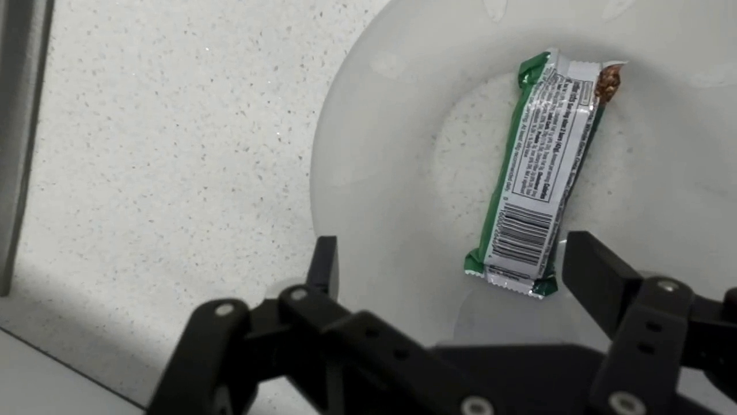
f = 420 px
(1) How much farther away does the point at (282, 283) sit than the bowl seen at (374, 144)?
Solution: Around 88 mm deeper.
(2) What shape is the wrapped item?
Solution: A long, narrow rectangle
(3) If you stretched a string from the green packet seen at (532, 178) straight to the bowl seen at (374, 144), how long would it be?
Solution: Somewhere around 85 mm.
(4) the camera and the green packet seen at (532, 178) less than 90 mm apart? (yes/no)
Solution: No.
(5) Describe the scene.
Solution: A wrapped snack bar lies with its printed label and barcode facing up in a translucent, whitish bowl. The bowl sits on a pale speckled surface, with a grey metallic edge at the left. Black gripper fingers reach in from the bottom of the view.
